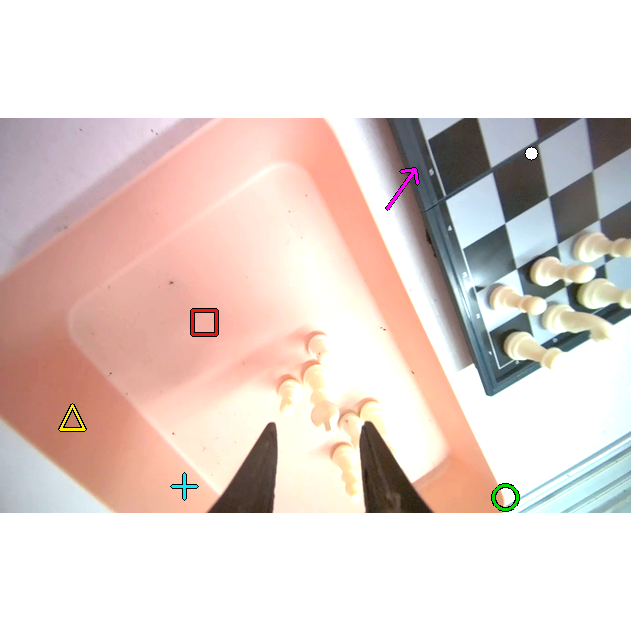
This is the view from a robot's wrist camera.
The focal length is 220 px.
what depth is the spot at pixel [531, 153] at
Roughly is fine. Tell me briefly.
Somewhere near 0.12 m.
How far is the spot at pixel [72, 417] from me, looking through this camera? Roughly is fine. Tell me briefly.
Roughly 0.12 m.
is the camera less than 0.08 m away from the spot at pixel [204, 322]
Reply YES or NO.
NO.
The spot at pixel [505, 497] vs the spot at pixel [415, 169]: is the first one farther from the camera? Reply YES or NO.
YES.
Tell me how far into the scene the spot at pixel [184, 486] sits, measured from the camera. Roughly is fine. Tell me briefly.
Around 0.15 m.
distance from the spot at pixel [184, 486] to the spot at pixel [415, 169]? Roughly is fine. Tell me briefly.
0.23 m or so.
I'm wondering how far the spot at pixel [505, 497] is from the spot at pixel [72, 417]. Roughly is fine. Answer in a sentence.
My estimate is 0.34 m.
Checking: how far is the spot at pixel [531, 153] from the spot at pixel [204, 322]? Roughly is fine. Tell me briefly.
~0.20 m
